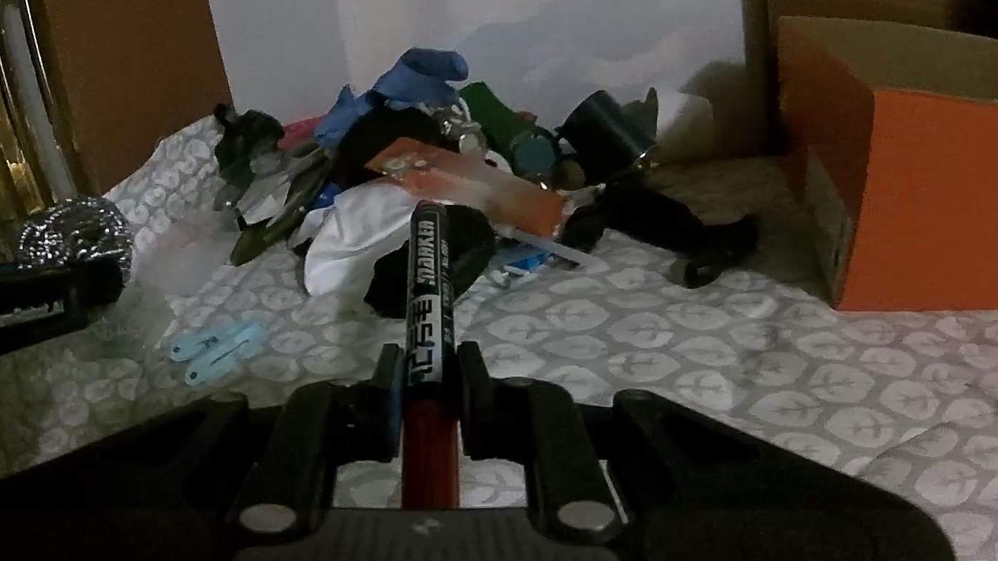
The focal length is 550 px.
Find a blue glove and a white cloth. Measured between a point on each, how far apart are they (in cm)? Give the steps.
Blue glove: at (417, 79), depth ~ 35.4 cm
White cloth: at (365, 225), depth ~ 29.2 cm
Difference in the image plane ~ 10.3 cm
Depth difference = 35.4 - 29.2 = 6.2 cm
Distance = sqrt(difference in the image plane**2 + depth difference**2) = sqrt(10.3**2 + 6.2**2) = 12.0 cm
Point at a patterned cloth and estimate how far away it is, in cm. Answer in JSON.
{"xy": [883, 398], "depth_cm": 14.2}
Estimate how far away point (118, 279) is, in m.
0.178
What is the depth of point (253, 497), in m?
0.061
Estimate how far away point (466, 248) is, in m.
0.254
